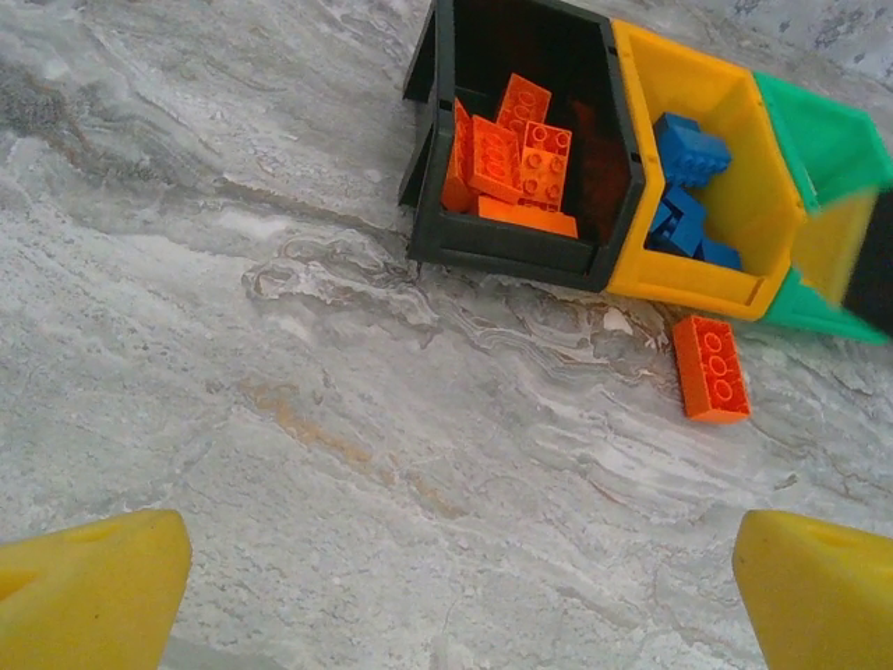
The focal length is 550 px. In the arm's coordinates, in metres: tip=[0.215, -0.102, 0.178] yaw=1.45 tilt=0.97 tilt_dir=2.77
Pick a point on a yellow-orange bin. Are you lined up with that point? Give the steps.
Yellow-orange bin: at (755, 205)
Where the gripper would land, going straight down: (326, 588)
Gap right in the picture ≈ 0.249 m
Gap up in the picture ≈ 0.236 m
Picture right, in the arm's axes = (cos(yaw), sin(yaw)) = (cos(1.45), sin(1.45)) = (0.121, 0.993)
Picture up, in the arm's axes = (-sin(yaw), cos(yaw)) = (-0.993, 0.121)
Move = gap right × picture right + gap up × picture up = 0.249 × (0.121, 0.993) + 0.236 × (-0.993, 0.121) = (-0.204, 0.276) m
New position = tip + move = (0.215, -0.102) + (-0.204, 0.276) = (0.011, 0.174) m
Distance to move = √((-0.204)² + 0.276²) = 0.343 m
Lined up (within 0.02 m)? 0.343 ≥ 0.02, so no
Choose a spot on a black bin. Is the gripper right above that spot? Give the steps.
Black bin: at (476, 42)
Where the gripper would land, going straight down: (326, 588)
Gap right in the picture ≈ 0.055 m
Gap up in the picture ≈ 0.327 m
Picture right, in the arm's axes = (cos(yaw), sin(yaw)) = (cos(1.45), sin(1.45)) = (0.121, 0.993)
Picture up, in the arm's axes = (-sin(yaw), cos(yaw)) = (-0.993, 0.121)
Move = gap right × picture right + gap up × picture up = 0.055 × (0.121, 0.993) + 0.327 × (-0.993, 0.121) = (-0.318, 0.094) m
New position = tip + move = (0.215, -0.102) + (-0.318, 0.094) = (-0.103, -0.008) m
Distance to move = √((-0.318)² + 0.094²) = 0.332 m
Lined up (within 0.02 m)? 0.332 ≥ 0.02, so no
